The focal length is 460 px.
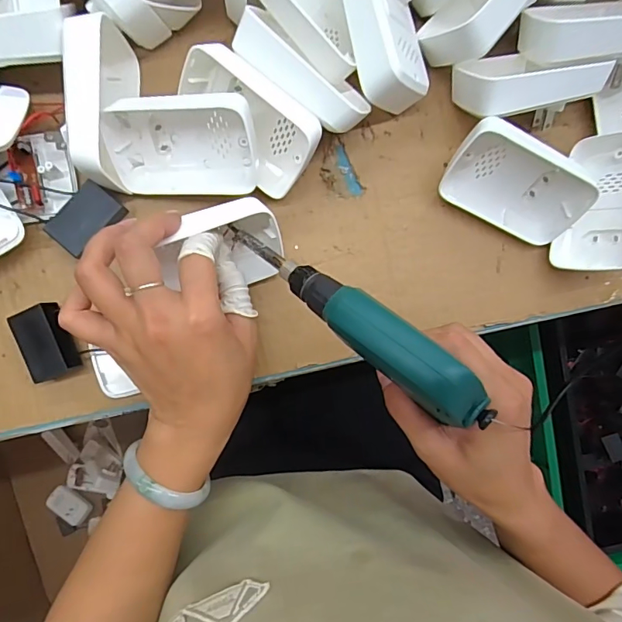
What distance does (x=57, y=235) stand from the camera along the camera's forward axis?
1.026 ft

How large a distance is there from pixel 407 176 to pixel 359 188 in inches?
1.49

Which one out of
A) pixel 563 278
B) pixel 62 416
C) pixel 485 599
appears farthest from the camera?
pixel 563 278

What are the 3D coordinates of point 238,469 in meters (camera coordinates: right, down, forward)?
(-0.082, 0.182, 0.504)

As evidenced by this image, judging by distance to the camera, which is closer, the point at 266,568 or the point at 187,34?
the point at 266,568

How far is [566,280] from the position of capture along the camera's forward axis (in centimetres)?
36.4

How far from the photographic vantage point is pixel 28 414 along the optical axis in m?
0.315

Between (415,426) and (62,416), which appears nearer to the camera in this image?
(415,426)

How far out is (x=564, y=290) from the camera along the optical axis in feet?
1.195

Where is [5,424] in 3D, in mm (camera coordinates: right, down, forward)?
(-217, 81, 315)

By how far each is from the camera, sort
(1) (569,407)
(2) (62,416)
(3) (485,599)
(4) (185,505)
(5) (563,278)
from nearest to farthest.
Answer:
1. (3) (485,599)
2. (4) (185,505)
3. (2) (62,416)
4. (5) (563,278)
5. (1) (569,407)

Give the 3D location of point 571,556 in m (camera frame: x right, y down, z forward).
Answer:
(0.184, 0.175, 0.314)

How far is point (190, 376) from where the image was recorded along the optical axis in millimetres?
259

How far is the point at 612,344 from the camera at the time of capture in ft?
2.736

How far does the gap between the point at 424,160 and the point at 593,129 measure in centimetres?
12.7

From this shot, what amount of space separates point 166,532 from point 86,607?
0.216ft

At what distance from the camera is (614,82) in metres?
0.342

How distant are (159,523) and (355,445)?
9.18 inches

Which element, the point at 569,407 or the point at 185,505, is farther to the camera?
the point at 569,407

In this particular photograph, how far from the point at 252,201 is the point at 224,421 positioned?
14.0 centimetres

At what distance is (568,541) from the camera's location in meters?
0.318

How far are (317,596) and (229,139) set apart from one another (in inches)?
11.07

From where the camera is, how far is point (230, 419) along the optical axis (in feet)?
0.934
